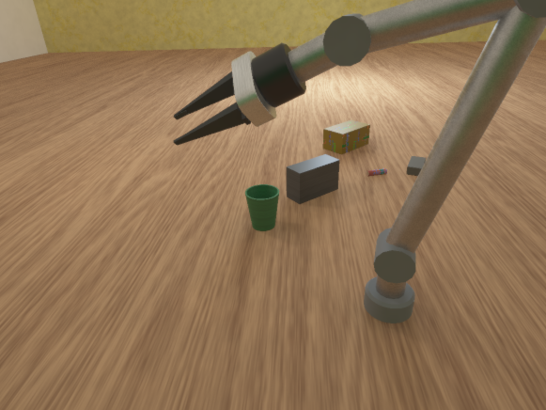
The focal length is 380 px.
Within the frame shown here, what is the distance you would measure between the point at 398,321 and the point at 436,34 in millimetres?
362

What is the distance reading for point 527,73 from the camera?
2083 mm

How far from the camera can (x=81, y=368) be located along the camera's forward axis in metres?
0.48

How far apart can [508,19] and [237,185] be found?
0.68 metres

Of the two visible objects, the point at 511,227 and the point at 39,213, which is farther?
the point at 39,213

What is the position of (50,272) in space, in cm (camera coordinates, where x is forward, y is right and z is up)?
(65.2, -38.4, -11.6)

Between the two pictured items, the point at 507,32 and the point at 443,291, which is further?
the point at 443,291

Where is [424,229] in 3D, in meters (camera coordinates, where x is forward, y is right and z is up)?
(0.464, 0.186, -0.030)

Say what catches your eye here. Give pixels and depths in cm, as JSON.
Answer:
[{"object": "box", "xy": [346, 136], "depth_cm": 107.9}, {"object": "block", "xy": [415, 165], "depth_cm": 95.1}, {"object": "cup", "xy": [262, 207], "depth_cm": 71.1}]

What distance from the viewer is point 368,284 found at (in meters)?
0.55

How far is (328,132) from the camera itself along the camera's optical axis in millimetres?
1103

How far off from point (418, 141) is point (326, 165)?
1.583 feet

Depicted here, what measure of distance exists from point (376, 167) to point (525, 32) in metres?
0.67

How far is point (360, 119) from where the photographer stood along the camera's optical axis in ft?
4.59

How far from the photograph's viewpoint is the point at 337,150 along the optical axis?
1.10 meters

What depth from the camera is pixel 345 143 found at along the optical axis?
1.09 m

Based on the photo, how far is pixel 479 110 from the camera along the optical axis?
379 mm

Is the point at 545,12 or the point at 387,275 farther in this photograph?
the point at 387,275
